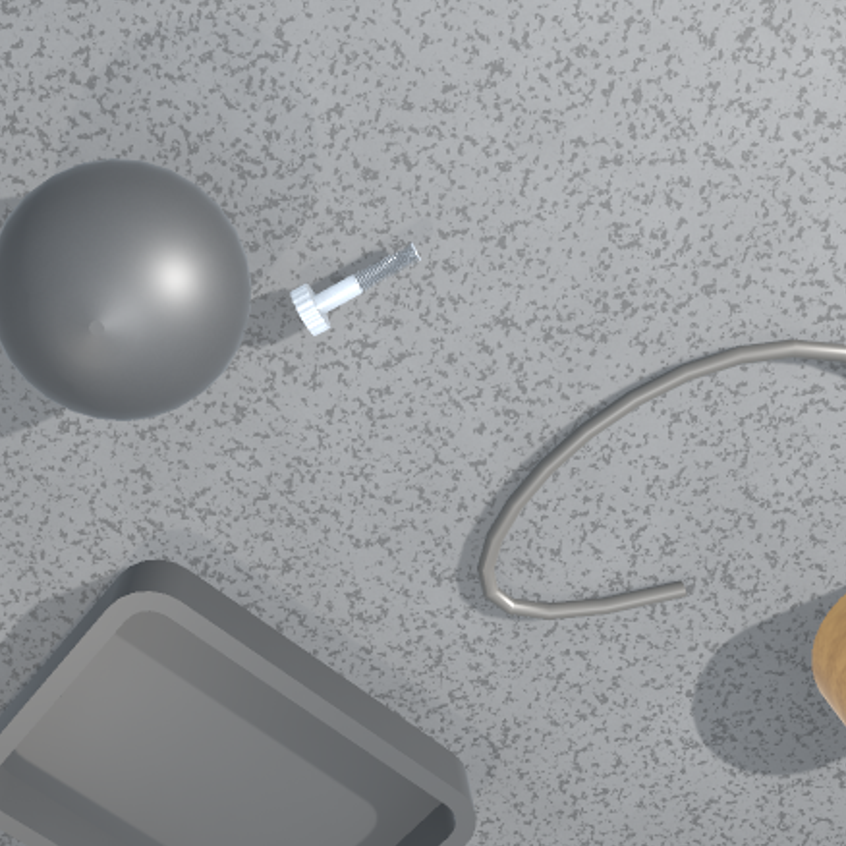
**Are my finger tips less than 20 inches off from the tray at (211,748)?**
yep

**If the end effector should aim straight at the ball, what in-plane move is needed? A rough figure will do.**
About 2 inches to the left and 0 inches up.

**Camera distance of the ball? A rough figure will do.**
9 inches.

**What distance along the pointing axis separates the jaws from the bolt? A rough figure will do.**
Approx. 8 inches.

